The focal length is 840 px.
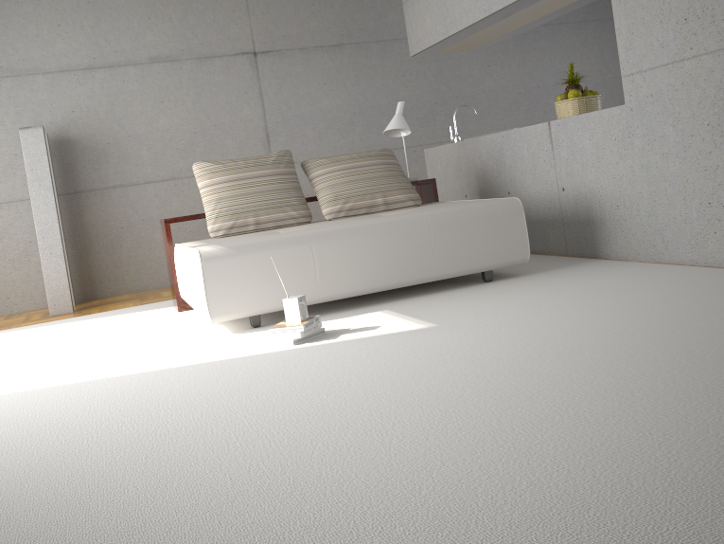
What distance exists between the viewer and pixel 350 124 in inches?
362

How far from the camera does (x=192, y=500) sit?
226cm

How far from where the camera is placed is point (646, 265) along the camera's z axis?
17.0 feet

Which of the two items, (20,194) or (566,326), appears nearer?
(566,326)

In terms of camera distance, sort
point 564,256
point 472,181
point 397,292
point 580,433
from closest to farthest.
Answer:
point 580,433
point 397,292
point 564,256
point 472,181

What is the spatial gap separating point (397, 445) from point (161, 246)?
261 inches

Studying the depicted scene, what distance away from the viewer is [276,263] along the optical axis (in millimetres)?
4986

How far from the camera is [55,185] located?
8.00m

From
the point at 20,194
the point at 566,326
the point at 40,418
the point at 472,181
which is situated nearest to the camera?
the point at 40,418

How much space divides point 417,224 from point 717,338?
239 cm

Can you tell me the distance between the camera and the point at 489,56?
967 centimetres

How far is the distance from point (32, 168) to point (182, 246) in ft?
7.91

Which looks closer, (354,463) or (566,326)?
(354,463)

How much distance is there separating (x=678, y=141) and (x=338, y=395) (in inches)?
112

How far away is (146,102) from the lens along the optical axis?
8537 millimetres

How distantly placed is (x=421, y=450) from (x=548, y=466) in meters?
0.40

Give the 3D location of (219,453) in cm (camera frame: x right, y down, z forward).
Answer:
(-45, 56, 265)

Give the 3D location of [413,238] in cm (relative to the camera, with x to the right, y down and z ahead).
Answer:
(32, -21, 524)

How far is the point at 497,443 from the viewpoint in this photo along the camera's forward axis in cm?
235

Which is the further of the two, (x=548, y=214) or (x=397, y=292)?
(x=548, y=214)

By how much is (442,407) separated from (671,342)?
1.00 m

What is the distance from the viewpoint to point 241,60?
8.81m

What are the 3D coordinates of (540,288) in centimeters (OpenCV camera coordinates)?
(105, 10, 492)
